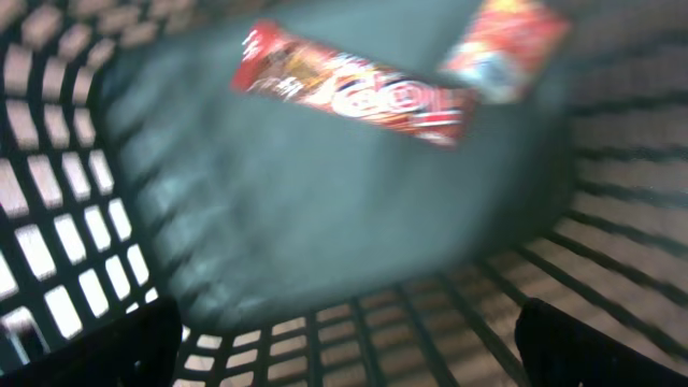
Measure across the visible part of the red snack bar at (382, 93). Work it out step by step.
Physical span: about 17.9 cm
Endpoints: (244, 53), (464, 118)
Apparent span = sqrt((464 - 244)^2 + (118 - 53)^2) = 229 px
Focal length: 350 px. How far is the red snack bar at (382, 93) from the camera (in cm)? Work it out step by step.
Depth = focal length * physical span / apparent span = 350 * 17.9 / 229 = 27.4 cm
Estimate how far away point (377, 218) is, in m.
0.290
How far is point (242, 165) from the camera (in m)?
0.276
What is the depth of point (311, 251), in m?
0.289
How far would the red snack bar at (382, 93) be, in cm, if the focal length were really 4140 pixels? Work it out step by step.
Depth = focal length * physical span / apparent span = 4140 * 17.9 / 229 = 323.6 cm
